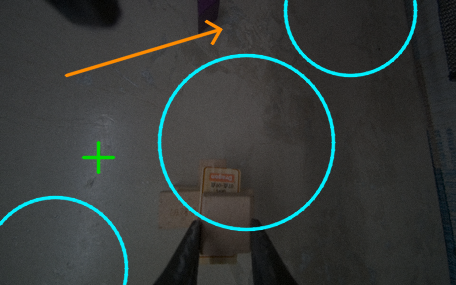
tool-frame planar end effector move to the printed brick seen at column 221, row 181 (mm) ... left 2 / up 11
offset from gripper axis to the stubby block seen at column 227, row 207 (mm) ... right 2 / up 14
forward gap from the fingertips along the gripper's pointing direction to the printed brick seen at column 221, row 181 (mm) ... 29
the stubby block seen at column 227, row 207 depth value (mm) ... 91
